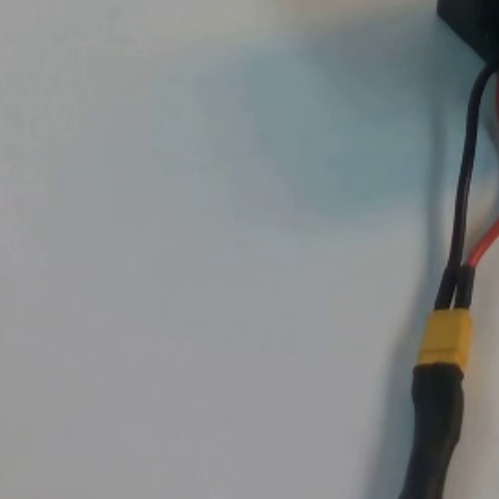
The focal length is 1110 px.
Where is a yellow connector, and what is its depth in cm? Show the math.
Pixel: (446, 343)
Edges: (425, 334), (470, 342)
Size in the image = √((470 − 425)² + (342 − 334)²) = 46 px
Actual size ≈ 1.0 cm
Distance = focal length × actual size ÷ size in the image = 1110 × 1.0 ÷ 46 = 24.1 cm
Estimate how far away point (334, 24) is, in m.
0.35
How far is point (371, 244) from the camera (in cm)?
28.5
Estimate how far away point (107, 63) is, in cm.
34.5
